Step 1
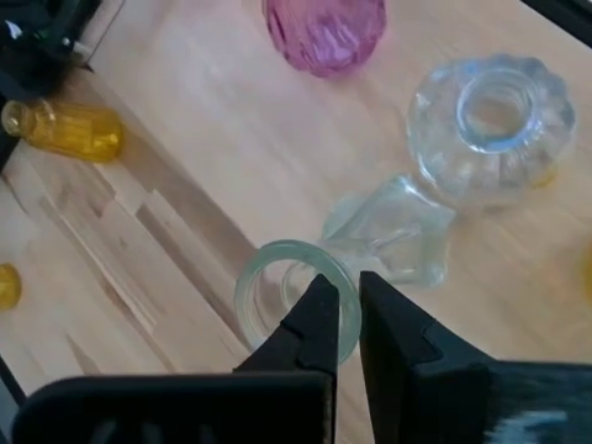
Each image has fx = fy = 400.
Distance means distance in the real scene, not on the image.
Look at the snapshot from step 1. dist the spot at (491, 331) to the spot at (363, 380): 20.2 centimeters
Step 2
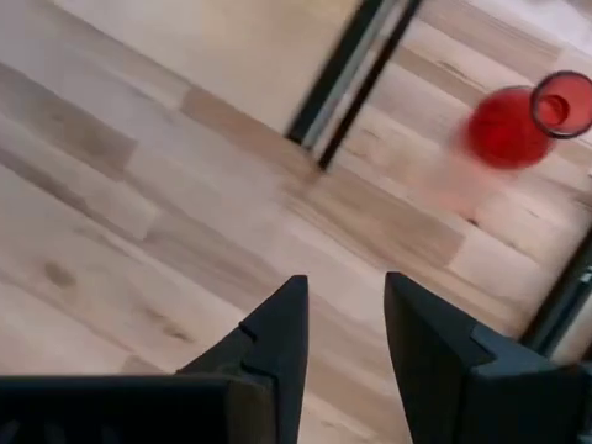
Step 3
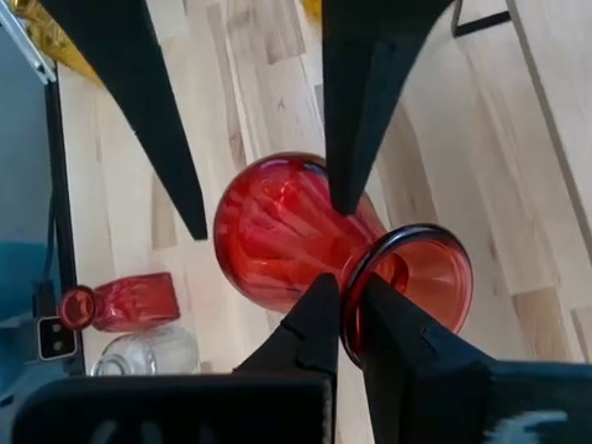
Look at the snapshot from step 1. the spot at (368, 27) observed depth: 18.8 centimeters
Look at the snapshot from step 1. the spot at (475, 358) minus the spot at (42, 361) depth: -48.6 centimeters
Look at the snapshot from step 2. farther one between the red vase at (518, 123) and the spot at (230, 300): the spot at (230, 300)
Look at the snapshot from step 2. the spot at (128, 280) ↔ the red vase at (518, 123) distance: 36.2 centimeters
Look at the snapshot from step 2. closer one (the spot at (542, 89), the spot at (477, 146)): the spot at (542, 89)
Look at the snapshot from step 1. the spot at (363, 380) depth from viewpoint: 37.8 centimeters
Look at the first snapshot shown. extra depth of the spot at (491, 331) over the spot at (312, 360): 14.2 centimeters
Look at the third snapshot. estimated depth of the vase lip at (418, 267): 11.2 centimeters
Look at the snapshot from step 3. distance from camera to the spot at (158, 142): 9.5 centimeters
